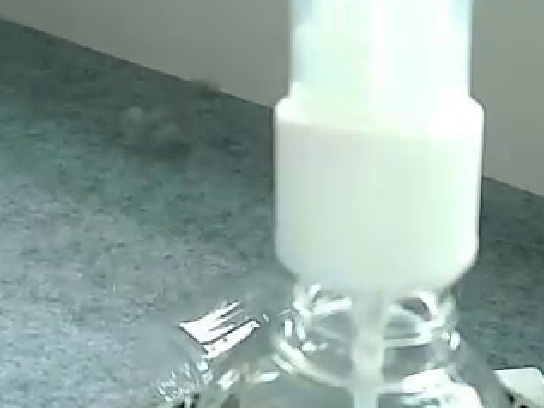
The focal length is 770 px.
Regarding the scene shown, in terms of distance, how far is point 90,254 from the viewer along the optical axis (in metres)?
0.352

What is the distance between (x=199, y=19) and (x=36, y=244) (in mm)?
212

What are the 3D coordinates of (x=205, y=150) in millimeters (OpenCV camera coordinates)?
(-38, -31, 449)

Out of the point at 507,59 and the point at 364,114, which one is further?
the point at 507,59

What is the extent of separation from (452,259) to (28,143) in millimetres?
380

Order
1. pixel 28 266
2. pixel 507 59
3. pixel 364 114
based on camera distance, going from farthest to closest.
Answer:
pixel 507 59, pixel 28 266, pixel 364 114

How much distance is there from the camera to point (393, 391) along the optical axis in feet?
0.274

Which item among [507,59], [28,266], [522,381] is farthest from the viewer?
[507,59]

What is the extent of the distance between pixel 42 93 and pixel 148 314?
0.213 metres

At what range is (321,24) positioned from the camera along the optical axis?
76 millimetres

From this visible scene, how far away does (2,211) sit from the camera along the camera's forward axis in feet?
1.220

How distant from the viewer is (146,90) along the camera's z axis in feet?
1.659

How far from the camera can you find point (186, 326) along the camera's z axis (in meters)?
0.318

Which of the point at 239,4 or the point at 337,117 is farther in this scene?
the point at 239,4

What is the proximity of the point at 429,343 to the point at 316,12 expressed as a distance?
0.123 ft

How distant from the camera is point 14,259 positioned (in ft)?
1.122

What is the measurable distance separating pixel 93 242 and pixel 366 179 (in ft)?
0.980

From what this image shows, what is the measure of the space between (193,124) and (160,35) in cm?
8.5

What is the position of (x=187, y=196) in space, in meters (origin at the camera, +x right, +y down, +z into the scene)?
(-0.043, -0.004, 0.404)

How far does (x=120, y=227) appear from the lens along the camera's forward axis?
37.2cm

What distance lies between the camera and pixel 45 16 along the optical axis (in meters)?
0.559

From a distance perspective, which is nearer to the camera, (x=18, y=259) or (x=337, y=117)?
(x=337, y=117)

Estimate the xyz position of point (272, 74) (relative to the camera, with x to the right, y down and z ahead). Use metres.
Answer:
(0.000, -0.082, 0.500)
